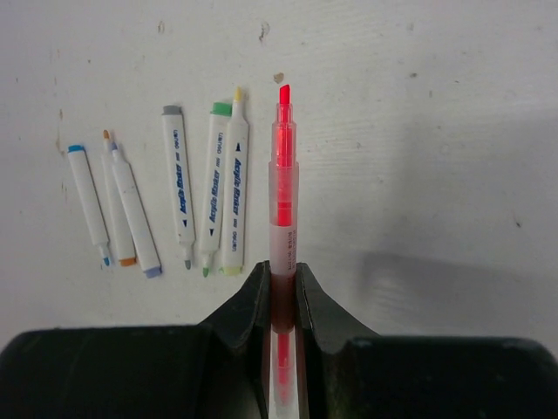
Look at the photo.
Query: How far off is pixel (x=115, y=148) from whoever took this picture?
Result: Roughly 10.7 inches.
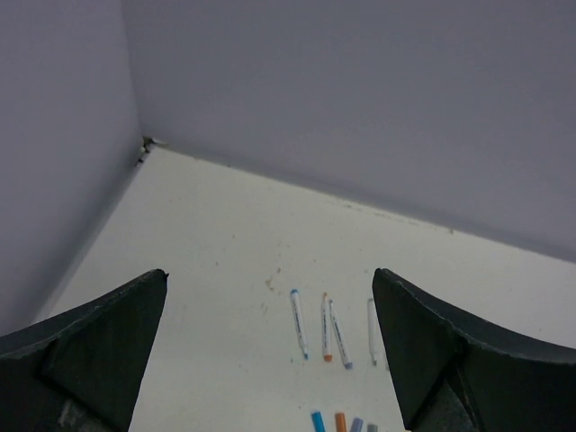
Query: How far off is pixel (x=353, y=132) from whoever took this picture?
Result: Roughly 25.4 inches.
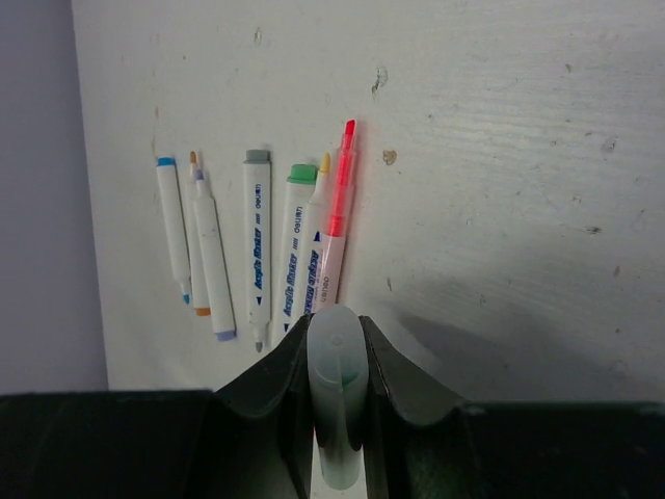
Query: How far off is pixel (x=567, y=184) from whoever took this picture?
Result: Roughly 4.1 inches.
